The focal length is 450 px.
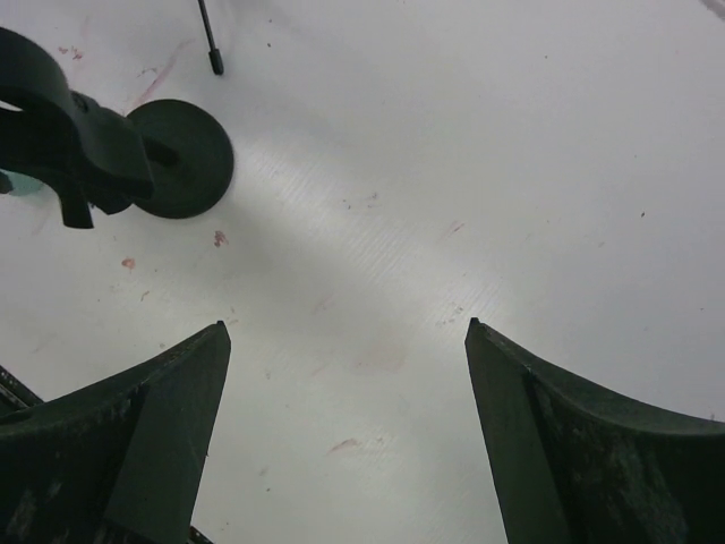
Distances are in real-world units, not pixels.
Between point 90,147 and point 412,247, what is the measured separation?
282 millimetres

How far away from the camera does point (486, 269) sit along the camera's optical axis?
424 millimetres

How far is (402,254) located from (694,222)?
11.12 inches

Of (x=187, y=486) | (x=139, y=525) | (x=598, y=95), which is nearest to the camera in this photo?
(x=139, y=525)

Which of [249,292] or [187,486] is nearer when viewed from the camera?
[187,486]

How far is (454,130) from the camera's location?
425 millimetres

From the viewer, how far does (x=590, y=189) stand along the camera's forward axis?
423mm

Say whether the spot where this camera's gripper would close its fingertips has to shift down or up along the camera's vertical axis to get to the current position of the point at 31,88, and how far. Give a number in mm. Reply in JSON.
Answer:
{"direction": "up", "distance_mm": 95}

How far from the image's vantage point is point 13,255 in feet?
1.413

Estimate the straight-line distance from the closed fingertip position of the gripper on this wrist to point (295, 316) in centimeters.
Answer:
28.5

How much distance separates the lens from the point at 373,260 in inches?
16.77

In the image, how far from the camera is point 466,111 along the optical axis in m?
0.425

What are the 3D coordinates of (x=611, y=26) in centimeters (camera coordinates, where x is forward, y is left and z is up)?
(42.3, -23.7, 23.9)

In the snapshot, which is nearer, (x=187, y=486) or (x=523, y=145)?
(x=187, y=486)

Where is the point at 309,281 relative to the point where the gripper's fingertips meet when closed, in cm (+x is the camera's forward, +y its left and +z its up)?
(27.8, 4.7, 1.3)

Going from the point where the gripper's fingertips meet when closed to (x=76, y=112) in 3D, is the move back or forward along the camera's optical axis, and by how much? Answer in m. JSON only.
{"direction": "forward", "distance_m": 0.051}

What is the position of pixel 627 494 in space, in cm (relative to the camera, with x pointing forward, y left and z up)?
(6.1, -3.6, -3.0)

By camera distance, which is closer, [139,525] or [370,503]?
[139,525]

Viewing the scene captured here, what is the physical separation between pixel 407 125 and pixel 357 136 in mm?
49

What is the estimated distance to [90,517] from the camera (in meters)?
0.075

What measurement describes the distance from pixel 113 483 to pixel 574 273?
423 millimetres

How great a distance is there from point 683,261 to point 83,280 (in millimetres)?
581

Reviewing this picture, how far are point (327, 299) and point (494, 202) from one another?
184 mm

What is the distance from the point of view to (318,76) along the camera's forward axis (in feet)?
1.401

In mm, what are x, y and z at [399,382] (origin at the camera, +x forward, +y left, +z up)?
(425, -32, -103)

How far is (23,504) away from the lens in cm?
6.1

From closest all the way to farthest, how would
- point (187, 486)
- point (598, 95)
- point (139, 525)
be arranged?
1. point (139, 525)
2. point (187, 486)
3. point (598, 95)
